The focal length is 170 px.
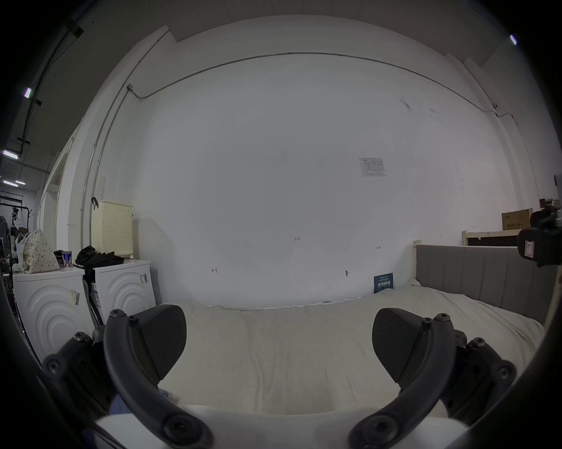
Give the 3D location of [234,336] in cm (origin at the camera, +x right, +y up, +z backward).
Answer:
(-22.4, -53.0, -66.2)

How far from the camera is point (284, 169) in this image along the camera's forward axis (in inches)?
46.84

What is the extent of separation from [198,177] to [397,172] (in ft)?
5.469

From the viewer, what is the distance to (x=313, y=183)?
1.173m

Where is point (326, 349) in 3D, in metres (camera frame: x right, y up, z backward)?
(0.178, -0.490, -0.522)

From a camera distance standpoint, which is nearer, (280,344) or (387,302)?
(280,344)

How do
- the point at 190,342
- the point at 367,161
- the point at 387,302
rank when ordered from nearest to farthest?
1. the point at 190,342
2. the point at 387,302
3. the point at 367,161

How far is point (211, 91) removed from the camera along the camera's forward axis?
129.1 centimetres

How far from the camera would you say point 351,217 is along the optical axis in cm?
114.2

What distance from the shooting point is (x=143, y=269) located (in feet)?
3.344

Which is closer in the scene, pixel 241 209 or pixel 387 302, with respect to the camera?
pixel 387 302

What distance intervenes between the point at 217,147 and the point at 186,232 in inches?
29.40

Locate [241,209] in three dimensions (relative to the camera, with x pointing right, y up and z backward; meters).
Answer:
(-0.293, 0.116, -1.189)

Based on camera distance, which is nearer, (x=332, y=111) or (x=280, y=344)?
(x=280, y=344)

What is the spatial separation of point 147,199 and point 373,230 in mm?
2014

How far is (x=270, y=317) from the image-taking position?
34.59 inches

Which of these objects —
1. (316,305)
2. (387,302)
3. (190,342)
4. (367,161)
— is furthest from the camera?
(367,161)

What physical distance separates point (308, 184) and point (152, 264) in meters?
1.538

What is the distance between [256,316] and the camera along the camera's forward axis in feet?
2.940

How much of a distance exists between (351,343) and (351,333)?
0.076 meters

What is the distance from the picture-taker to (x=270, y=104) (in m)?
1.234

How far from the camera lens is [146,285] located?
3.294 feet

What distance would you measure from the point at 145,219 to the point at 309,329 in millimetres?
1655
